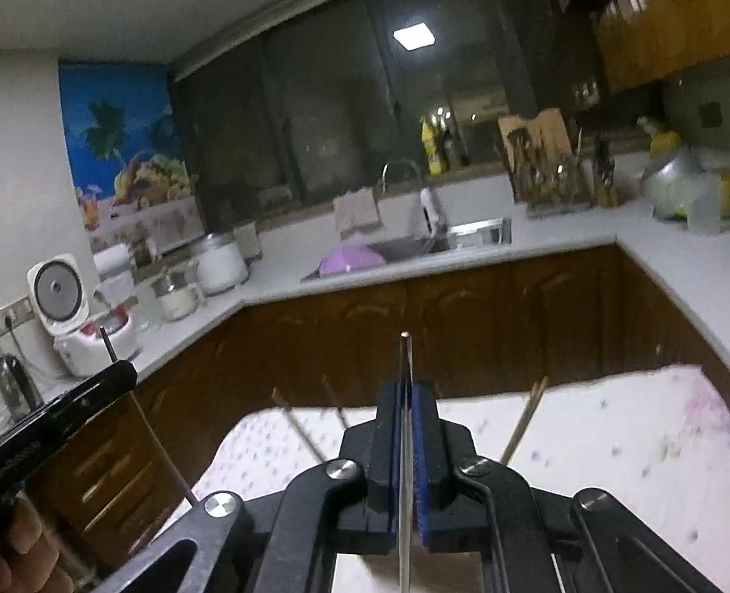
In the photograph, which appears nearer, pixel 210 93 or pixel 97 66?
pixel 97 66

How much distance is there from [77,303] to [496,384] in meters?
1.652

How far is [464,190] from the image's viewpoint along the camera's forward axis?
1.654m

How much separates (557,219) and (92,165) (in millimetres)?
2208

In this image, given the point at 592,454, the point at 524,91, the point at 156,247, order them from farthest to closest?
the point at 156,247, the point at 524,91, the point at 592,454

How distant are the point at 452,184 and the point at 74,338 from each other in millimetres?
1623

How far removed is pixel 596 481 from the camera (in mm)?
360

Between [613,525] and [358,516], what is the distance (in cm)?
4.8

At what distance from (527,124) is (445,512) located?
5.169ft

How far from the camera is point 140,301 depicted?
1.678 metres

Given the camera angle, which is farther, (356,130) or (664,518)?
(356,130)

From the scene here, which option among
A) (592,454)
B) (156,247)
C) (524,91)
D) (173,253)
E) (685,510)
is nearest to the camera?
(685,510)

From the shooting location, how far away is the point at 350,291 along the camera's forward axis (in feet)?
4.619

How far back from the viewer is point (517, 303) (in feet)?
3.986

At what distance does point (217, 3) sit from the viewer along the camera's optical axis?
153.0 cm

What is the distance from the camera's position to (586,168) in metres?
1.352

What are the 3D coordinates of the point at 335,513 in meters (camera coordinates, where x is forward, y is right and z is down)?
(0.069, -0.007, 0.043)

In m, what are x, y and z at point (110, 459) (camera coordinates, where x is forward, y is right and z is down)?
(0.916, -0.770, 0.482)

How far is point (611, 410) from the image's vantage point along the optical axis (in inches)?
17.48

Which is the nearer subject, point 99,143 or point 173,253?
point 99,143

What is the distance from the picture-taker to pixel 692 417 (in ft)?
1.170

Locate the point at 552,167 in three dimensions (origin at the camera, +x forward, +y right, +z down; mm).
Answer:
(1342, 722, -503)

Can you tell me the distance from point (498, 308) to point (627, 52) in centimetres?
110.6
